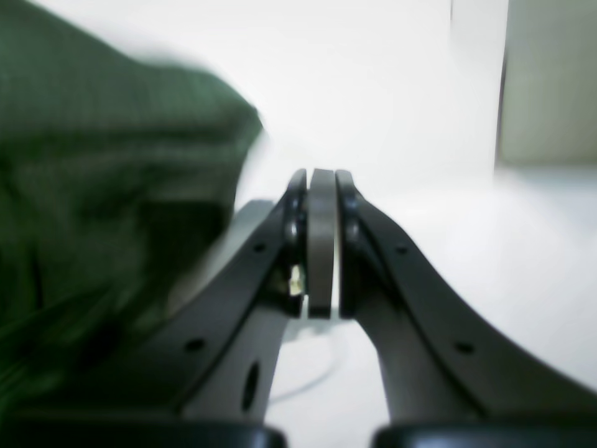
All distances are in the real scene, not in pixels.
> I want to know how far the spot at (546, 334) is from the spot at (87, 25).
46 centimetres
> Can you tell if the spot at (14, 203) is more than 30 centimetres away from the camera?
No
> Guess how far the spot at (38, 25) is from the lens.
18 centimetres
> What is the distance between the camera and the spot at (74, 20)?
18 centimetres
> Which is closer to the camera if you compare the spot at (546, 334) and the spot at (472, 81)?
The spot at (472, 81)
